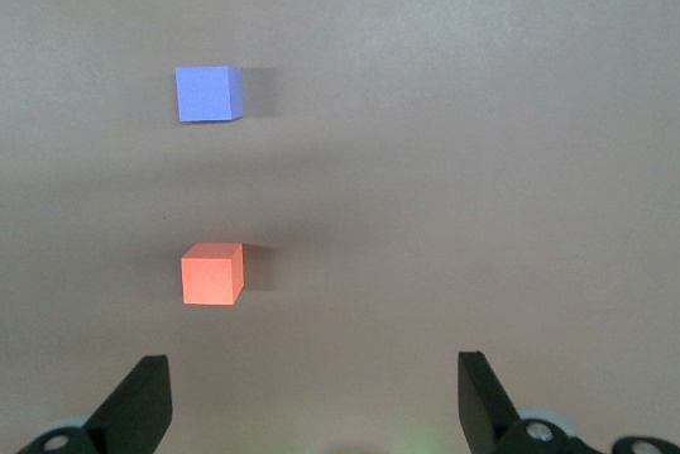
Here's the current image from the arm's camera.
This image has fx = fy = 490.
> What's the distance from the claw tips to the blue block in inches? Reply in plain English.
Measured at the fingertips, my distance to the blue block is 17.2 inches.
